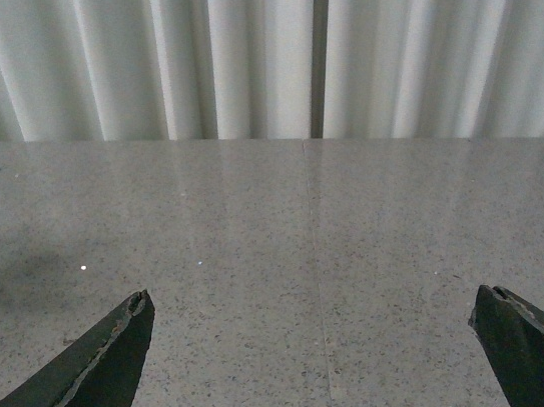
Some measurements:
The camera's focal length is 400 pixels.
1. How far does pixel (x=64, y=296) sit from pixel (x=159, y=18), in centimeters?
42.4 centimeters
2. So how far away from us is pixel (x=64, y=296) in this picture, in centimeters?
33.6 centimeters
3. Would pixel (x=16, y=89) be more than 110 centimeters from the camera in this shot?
No
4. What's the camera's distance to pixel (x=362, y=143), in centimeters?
64.5 centimeters
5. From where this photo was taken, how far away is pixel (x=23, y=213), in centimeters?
46.0 centimeters
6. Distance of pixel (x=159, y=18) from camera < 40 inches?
Yes
